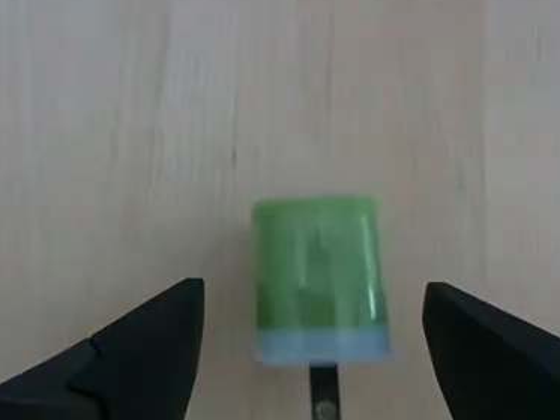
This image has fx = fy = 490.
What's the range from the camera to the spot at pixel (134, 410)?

2.6 in

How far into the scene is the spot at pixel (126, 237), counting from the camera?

4.8 in

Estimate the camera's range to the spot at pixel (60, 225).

4.8 in

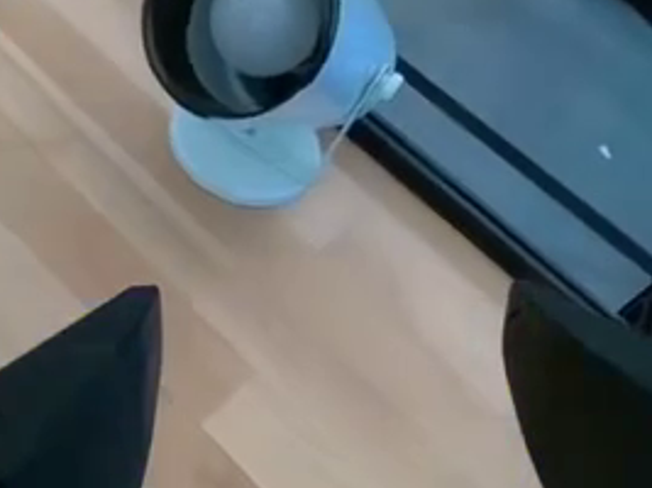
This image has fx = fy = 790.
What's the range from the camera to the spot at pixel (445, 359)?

19.5 in

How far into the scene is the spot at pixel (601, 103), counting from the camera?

92.9 in

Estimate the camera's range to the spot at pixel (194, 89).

16.6 in

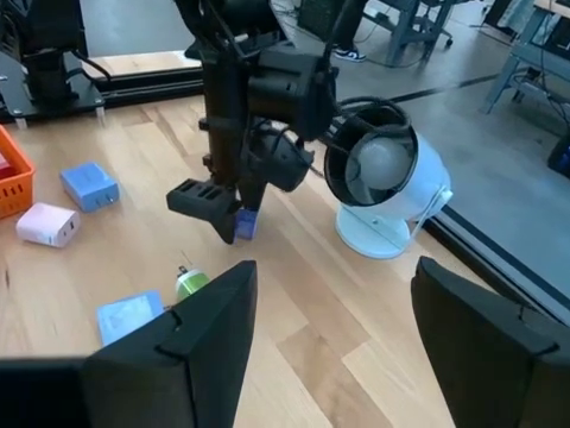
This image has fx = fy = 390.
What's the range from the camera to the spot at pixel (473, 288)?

3.3 in

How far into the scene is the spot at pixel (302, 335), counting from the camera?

15.8 in

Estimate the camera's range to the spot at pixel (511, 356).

2.4 in

